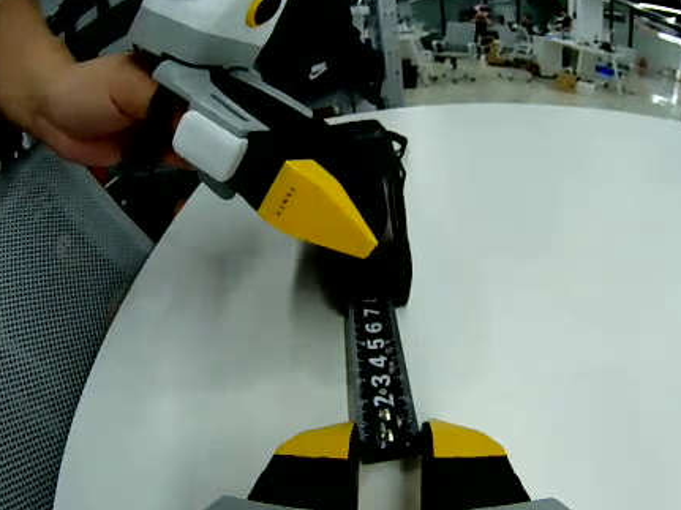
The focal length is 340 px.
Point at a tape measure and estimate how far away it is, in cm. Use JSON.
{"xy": [381, 400], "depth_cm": 11.8}
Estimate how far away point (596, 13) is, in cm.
330.9
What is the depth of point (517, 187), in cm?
29.3
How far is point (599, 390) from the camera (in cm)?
13.6
